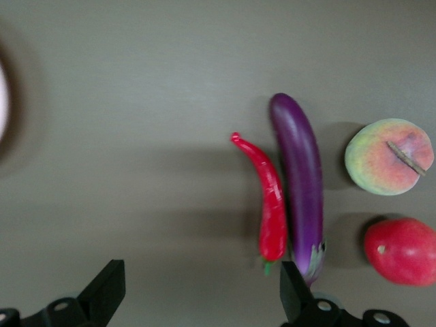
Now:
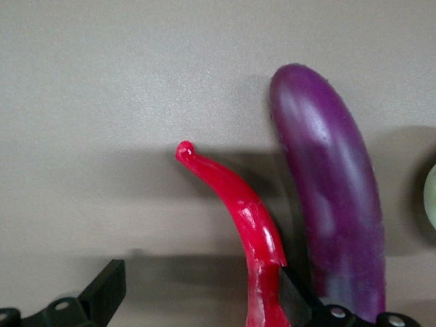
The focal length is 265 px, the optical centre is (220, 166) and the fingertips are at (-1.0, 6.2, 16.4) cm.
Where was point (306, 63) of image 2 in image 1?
[288, 91]
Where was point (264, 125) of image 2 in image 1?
[266, 121]
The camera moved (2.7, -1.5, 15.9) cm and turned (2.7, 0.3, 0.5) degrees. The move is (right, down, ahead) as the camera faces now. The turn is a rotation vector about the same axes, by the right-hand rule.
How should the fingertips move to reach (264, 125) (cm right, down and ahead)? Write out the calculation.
In image 1: (266, 121)
Lens distortion: small
Corrected for the turn = (266, 121) rotated by (-2.7, -0.3, -0.5) degrees = (264, 133)
Disparity in y = 133 - 125 = 8 px, too small to triangulate
Depth by eye ≈ 15.7 cm
Right of the camera = (x - centre x) * depth / focal length = (264 - 220) * 15.7 / 265 = 2.6 cm
Down from the camera = (y - centre y) * depth / focal length = (125 - 166) * 15.7 / 265 = -2.4 cm
From the fingertips = (right, down, depth) - fingertips = (2.6, -2.4, 15.7) - (-1.0, 6.2, 16.4) = (3.6, -8.6, -0.7) cm
Would closing now pinch that exact spot? no
